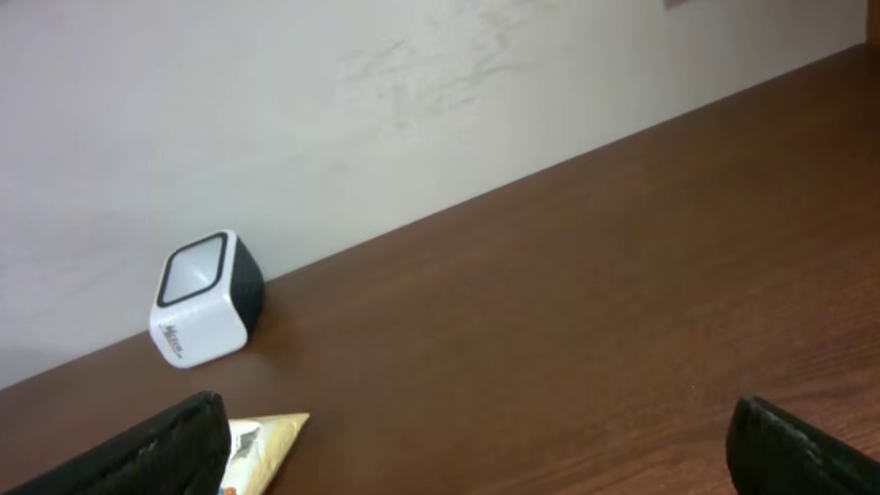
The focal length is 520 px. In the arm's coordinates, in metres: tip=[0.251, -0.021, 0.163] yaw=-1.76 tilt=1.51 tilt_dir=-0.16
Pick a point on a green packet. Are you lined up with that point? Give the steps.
Green packet: at (264, 437)
Where the gripper would land, going straight down: below the picture
Error right in the picture: about -0.196 m
Error up in the picture: about 0.157 m
Picture right, in the arm's axes = (cos(yaw), sin(yaw)) = (cos(-1.76), sin(-1.76)) = (-0.188, -0.982)
Picture up, in the arm's axes = (-sin(yaw), cos(yaw)) = (0.982, -0.188)
Move = error right * picture right + error up * picture up = -0.196 * (-0.188, -0.982) + 0.157 * (0.982, -0.188) = (0.191, 0.163) m
New position = tip + move = (0.251, -0.021) + (0.191, 0.163) = (0.442, 0.142) m
Length of the move = sqrt(0.191^2 + 0.163^2) = 0.251 m
Lined up (within 0.02 m)? 0.251 >= 0.02, so no
